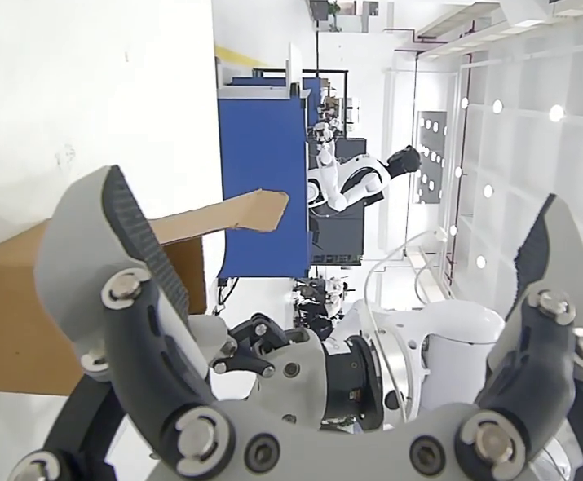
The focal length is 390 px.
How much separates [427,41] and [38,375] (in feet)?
26.575

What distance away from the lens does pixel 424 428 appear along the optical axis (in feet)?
0.215

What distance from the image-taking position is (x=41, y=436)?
31.7cm

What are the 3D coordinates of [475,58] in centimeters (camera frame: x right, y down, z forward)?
(356.0, -351.1, 679.3)

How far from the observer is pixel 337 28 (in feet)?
22.233

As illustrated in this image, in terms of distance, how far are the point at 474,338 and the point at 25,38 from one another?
39.8 cm

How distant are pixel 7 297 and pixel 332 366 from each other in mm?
210

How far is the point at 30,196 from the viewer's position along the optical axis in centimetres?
28.7

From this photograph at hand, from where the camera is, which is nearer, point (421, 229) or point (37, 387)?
point (37, 387)

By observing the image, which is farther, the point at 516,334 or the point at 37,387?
the point at 37,387

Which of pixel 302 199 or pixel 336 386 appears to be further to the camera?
pixel 302 199

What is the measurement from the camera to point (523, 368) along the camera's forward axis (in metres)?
0.073

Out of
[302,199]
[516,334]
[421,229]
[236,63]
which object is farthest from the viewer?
[421,229]

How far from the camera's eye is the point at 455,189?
285.97 inches

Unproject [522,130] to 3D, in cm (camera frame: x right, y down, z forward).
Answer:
(375.2, -175.0, 576.3)

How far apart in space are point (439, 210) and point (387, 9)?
3.962m

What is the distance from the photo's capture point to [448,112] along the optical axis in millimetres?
7023

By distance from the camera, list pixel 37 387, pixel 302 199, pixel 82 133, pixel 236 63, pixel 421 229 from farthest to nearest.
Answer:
1. pixel 421 229
2. pixel 236 63
3. pixel 302 199
4. pixel 82 133
5. pixel 37 387

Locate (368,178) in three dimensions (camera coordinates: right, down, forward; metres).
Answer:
(0.493, -0.399, 2.471)

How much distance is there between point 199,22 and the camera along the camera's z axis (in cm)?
56.4

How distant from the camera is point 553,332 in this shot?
78 mm

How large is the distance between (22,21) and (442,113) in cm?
776.4

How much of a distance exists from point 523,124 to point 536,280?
696.7 centimetres
